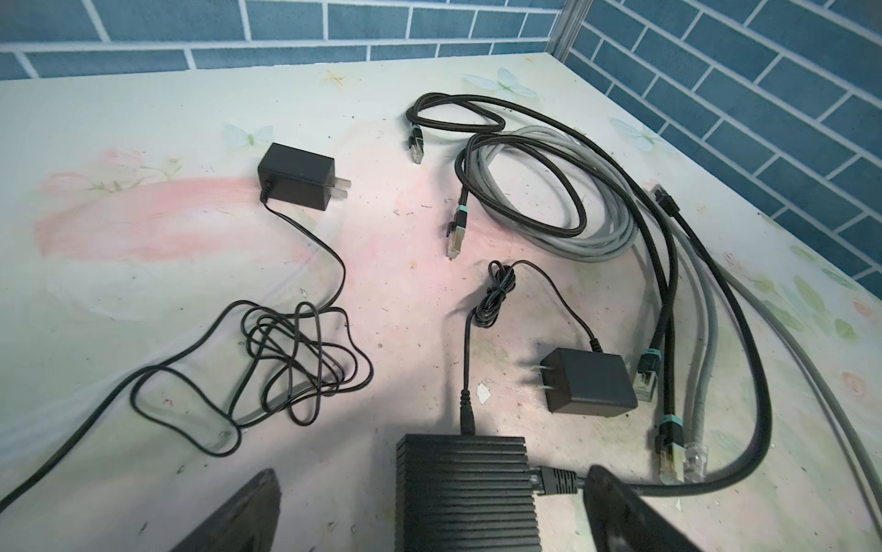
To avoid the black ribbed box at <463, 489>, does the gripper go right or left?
left
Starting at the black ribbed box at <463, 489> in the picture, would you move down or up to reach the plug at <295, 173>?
up
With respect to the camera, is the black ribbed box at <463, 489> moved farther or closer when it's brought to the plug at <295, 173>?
farther
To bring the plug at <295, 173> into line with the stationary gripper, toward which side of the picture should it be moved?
right
